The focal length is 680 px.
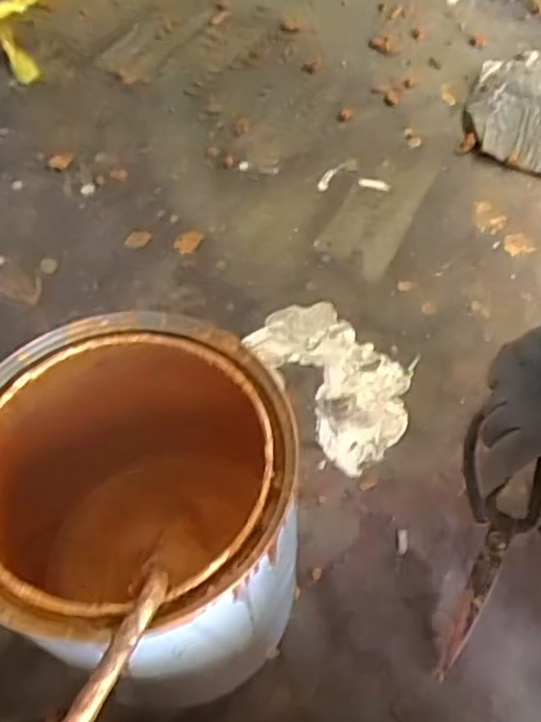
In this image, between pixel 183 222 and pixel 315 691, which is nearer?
pixel 315 691

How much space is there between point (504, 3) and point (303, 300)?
2.027 ft

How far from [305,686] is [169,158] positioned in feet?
1.835

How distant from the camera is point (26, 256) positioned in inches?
27.03

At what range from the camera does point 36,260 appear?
0.686m

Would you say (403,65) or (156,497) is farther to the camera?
(403,65)

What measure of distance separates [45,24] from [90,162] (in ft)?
1.038

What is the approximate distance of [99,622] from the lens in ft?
0.931

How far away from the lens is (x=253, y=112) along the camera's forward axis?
808 mm

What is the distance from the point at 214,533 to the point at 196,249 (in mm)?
316

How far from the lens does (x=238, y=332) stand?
2.069 ft

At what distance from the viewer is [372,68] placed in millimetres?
857

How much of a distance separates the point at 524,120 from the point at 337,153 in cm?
22.6

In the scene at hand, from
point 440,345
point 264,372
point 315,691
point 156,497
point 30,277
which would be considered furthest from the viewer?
point 30,277

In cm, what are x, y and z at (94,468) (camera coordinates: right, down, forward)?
(-12.4, 7.6, 48.6)

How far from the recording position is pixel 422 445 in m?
0.546

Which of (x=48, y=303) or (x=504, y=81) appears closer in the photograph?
(x=48, y=303)

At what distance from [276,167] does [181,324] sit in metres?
0.441

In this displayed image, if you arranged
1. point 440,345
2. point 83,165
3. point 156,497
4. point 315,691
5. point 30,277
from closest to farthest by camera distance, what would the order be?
1. point 315,691
2. point 156,497
3. point 440,345
4. point 30,277
5. point 83,165

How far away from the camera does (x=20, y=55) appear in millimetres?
889

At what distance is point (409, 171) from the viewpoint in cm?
74.7

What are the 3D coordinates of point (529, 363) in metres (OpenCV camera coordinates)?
(0.169, 0.002, 0.434)

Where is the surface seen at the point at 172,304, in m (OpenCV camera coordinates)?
(-0.091, -0.053, 0.638)
